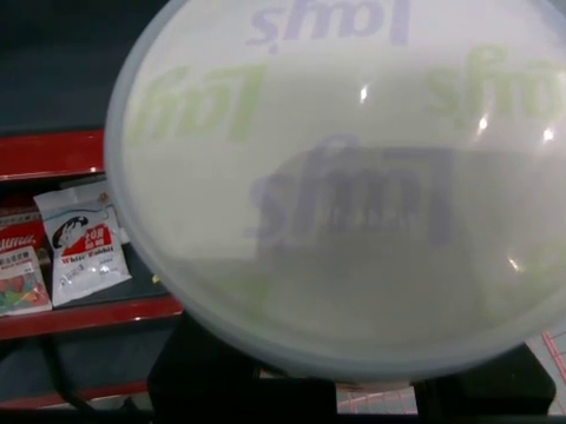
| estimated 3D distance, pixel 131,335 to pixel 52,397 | 22.7 cm |
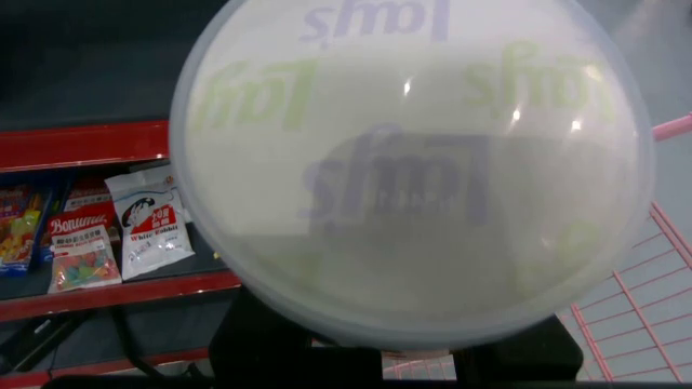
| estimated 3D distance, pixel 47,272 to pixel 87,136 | 51.0 cm |
